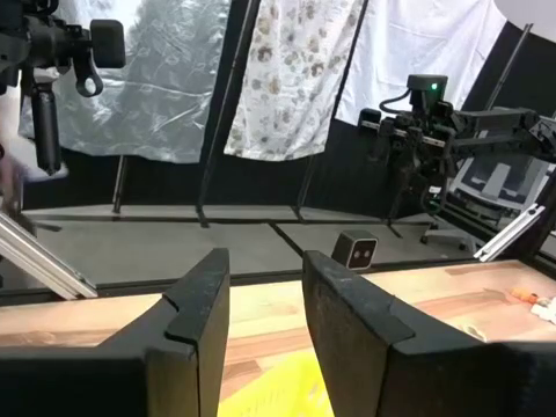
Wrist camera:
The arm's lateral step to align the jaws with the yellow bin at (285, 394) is 2.6 centimeters to the right.
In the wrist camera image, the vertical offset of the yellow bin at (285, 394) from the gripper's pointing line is 18.0 centimeters down.
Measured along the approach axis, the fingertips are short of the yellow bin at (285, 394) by 12.1 centimeters.
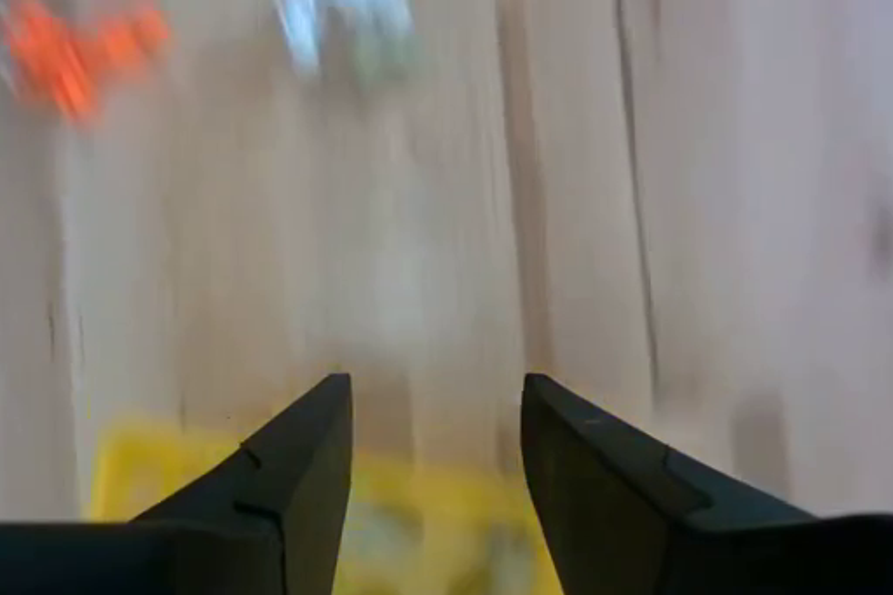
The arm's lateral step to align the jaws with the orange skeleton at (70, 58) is 13.5 centimeters to the left.
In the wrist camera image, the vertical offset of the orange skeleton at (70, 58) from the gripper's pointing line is 7.0 centimeters up.
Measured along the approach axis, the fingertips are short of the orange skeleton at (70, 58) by 14.1 centimeters.
